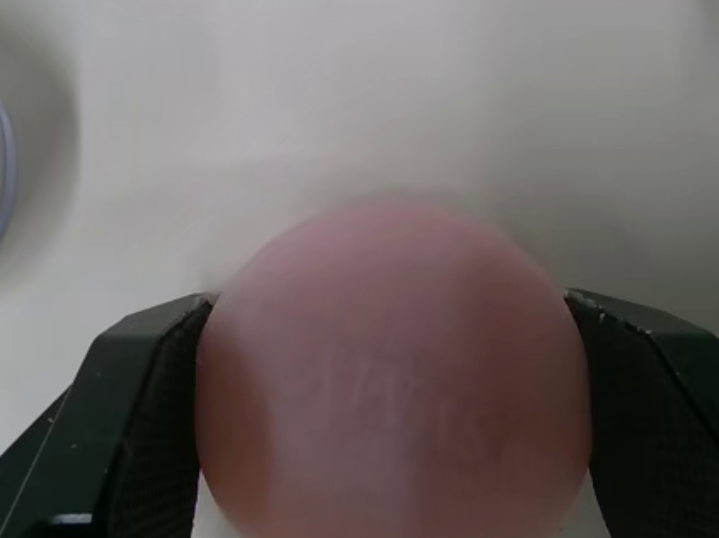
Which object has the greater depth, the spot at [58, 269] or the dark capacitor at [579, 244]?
dark capacitor not visible

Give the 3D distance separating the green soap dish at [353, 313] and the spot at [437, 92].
no green soap dish visible

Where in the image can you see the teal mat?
no teal mat in this image

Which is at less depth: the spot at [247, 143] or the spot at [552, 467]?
the spot at [552, 467]

